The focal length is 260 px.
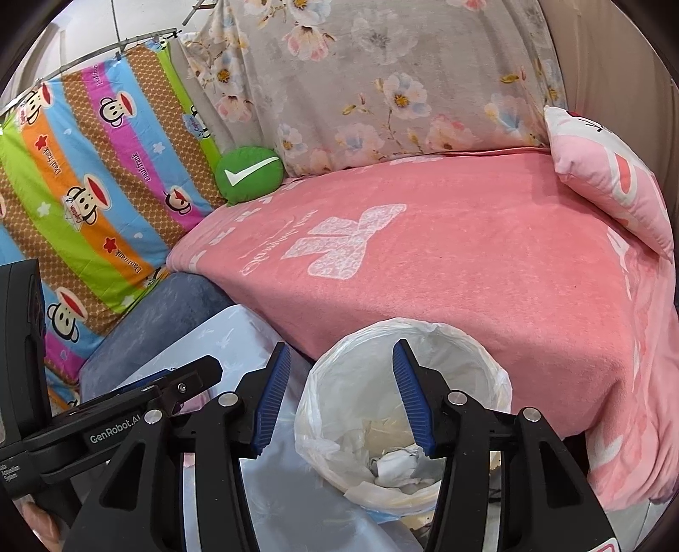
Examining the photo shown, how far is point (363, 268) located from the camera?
45.3 cm

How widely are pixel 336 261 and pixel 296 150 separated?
0.836 meters

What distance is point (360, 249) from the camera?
50.3cm

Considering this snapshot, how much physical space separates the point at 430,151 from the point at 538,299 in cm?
73.0

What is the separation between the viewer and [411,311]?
35.4 cm

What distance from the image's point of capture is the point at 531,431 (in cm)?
5.7

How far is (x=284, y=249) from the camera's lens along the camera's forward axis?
0.618 m

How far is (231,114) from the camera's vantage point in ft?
3.291

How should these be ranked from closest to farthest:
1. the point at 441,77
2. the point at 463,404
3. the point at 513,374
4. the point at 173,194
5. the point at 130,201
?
the point at 463,404 < the point at 513,374 < the point at 441,77 < the point at 130,201 < the point at 173,194

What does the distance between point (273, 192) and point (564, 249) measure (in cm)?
113.8

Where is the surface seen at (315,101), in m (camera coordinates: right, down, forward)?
(-0.100, -0.713, 0.833)

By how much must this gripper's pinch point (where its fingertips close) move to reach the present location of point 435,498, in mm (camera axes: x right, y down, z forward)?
(88, 165, 47)

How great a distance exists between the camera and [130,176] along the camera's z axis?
0.761 metres

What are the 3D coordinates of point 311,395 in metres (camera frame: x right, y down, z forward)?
(-0.038, 0.140, 0.314)

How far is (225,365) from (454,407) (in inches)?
17.94

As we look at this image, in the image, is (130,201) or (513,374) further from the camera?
(130,201)

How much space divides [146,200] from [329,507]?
1220 mm

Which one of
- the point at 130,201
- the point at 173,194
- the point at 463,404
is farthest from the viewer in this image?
the point at 173,194

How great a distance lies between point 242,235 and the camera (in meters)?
0.821

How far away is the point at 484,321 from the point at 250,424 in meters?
0.303

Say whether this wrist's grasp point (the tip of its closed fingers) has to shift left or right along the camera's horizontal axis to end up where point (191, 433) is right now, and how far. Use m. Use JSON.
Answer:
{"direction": "left", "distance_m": 0.049}

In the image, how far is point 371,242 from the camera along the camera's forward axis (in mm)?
509

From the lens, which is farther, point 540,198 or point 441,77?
point 441,77

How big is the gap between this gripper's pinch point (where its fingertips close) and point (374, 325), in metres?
0.247

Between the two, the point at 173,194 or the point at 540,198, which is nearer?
the point at 540,198

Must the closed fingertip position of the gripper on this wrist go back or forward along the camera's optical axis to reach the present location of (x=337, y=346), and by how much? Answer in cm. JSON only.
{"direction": "forward", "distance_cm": 23.5}

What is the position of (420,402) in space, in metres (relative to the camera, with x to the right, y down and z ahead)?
(0.028, 0.041, 0.083)
